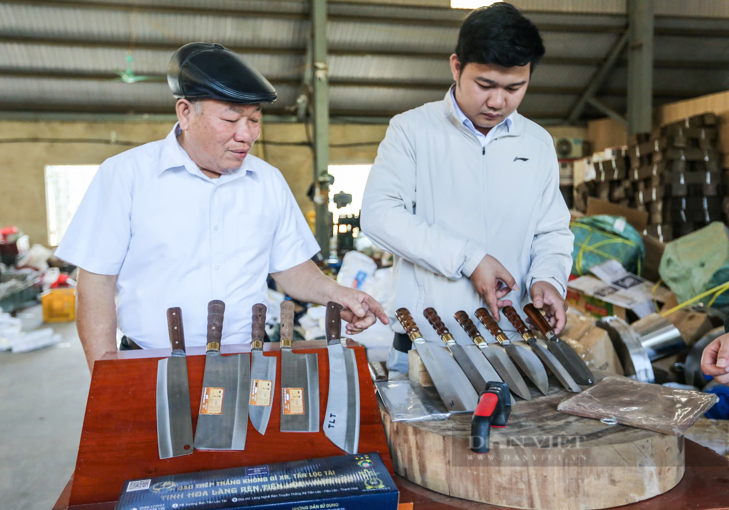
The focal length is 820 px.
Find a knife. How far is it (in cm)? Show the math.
Location: (174, 394)
Edges: (172, 455), (174, 308)
Apparent span = √((174 - 172)² + (455 - 308)²) = 147 px
Actual span ≈ 28.8 cm
Distance from the camera = focal length · actual span / apparent span = 820 · 28.8 / 147 = 160.7 cm
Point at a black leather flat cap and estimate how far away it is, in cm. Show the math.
Location: (216, 75)
Edges: (170, 62), (275, 91)
Apparent span = √((275 - 170)² + (91 - 62)²) = 109 px
Actual span ≈ 25.5 cm
Distance from the camera = focal length · actual span / apparent span = 820 · 25.5 / 109 = 191.8 cm
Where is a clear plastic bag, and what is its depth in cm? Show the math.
Location: (640, 404)
Edges: (562, 400), (713, 404)
Apparent span = √((713 - 562)² + (404 - 400)²) = 151 px
Actual span ≈ 31.4 cm
Distance from the camera = focal length · actual span / apparent span = 820 · 31.4 / 151 = 170.5 cm
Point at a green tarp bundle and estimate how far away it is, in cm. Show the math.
Location: (605, 243)
Edges: (574, 239), (644, 248)
Apparent span = √((644 - 574)² + (248 - 239)²) = 71 px
Actual span ≈ 42.1 cm
Distance from the camera = focal length · actual span / apparent span = 820 · 42.1 / 71 = 486.2 cm
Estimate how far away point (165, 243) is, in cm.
208.7
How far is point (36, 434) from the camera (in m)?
4.469
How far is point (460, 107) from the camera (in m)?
2.265
